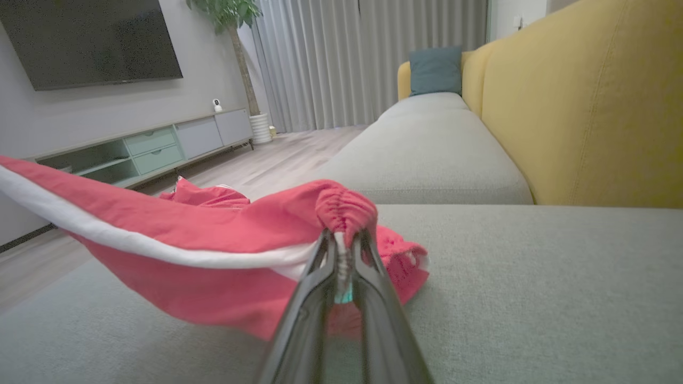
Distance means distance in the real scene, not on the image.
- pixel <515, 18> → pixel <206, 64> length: 2.99 m
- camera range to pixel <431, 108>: 1.50 m
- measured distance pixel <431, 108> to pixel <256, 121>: 2.49 m
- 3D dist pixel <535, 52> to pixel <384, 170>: 0.45 m
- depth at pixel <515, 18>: 1.83 m
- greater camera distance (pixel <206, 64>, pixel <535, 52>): pixel <206, 64>
